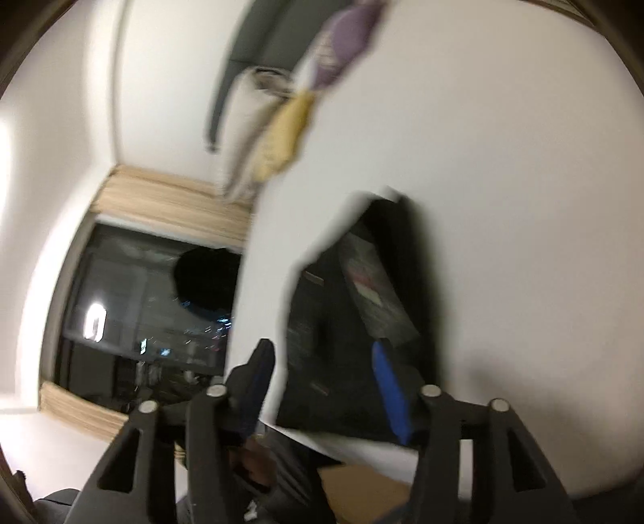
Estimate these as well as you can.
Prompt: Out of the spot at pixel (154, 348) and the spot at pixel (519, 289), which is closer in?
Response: spot at pixel (519, 289)

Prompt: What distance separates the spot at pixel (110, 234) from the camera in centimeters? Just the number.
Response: 210.0

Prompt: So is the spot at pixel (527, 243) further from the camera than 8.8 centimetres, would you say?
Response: yep

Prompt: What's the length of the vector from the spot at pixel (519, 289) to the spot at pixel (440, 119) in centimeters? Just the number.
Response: 23.8

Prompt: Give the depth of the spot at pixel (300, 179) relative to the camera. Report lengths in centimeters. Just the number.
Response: 75.8

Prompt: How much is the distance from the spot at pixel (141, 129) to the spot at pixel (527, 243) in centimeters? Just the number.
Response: 282.3

